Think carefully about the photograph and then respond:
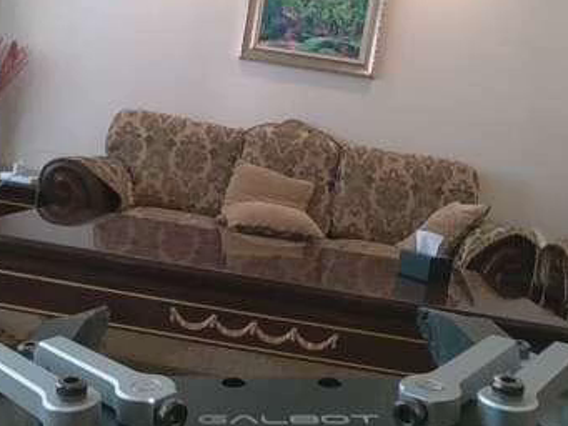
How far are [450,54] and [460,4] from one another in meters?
0.300

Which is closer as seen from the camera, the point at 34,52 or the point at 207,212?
the point at 207,212

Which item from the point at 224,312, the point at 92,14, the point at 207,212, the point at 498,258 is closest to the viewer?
the point at 224,312

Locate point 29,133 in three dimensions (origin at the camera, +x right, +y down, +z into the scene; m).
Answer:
(-1.568, -0.486, 3.882)

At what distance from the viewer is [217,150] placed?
3.610 m

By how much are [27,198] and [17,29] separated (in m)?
1.365

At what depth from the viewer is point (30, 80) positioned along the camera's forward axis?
151.82 inches

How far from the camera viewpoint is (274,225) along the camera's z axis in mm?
2987

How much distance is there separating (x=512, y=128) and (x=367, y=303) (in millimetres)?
2523

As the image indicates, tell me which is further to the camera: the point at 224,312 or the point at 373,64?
the point at 373,64

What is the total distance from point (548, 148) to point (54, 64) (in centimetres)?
300.3

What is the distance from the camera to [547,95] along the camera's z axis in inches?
153.51

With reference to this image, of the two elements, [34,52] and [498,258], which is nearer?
[498,258]

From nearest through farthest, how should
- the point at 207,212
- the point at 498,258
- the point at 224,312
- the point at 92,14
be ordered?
1. the point at 224,312
2. the point at 498,258
3. the point at 207,212
4. the point at 92,14

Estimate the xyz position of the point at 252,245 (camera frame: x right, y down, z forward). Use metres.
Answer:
(-0.114, 0.112, 2.300)

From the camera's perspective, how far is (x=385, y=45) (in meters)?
3.868

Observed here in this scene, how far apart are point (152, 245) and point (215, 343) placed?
0.371m

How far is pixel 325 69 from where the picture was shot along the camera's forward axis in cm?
387.1

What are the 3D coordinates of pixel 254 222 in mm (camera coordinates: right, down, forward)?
(-140, 39, 2974)

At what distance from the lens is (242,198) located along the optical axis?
346.6cm

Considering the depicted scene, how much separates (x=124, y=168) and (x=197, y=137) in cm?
44.3

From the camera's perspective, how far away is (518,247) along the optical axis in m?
3.005

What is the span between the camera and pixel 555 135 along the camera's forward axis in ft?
12.851
